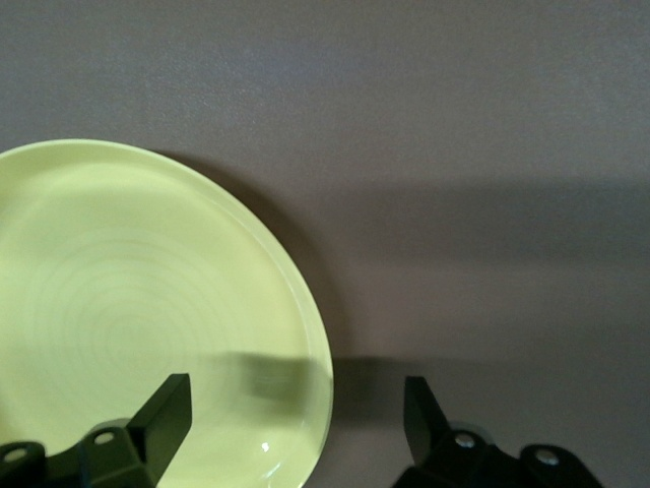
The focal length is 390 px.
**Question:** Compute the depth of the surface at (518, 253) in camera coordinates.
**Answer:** 5.9 in.

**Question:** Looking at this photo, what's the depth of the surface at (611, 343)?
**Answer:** 6.0 in.

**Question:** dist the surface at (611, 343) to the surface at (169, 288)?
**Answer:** 7.1 in.

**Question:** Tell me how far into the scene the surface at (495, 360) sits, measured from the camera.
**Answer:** 6.3 in.

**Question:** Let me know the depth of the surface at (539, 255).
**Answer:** 5.9 in.

